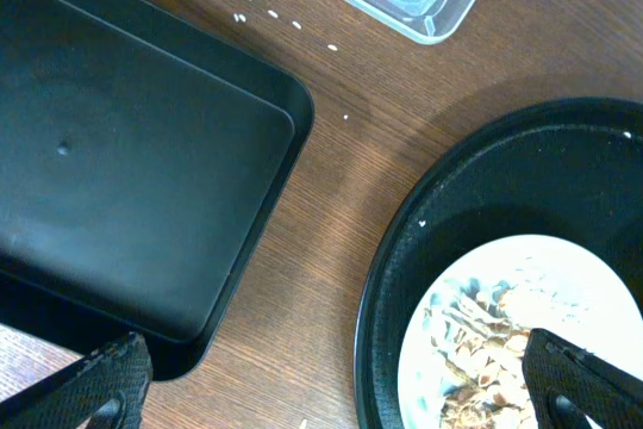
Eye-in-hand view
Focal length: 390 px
Question: How far is it, along the gripper's heading, from the fingertips to the shallow black tray at (x=592, y=172)? [mm] Digits only.
Answer: 209

Question: Should the hand be moved left or right to match up with the shallow black tray at (x=592, y=172)?
Answer: right

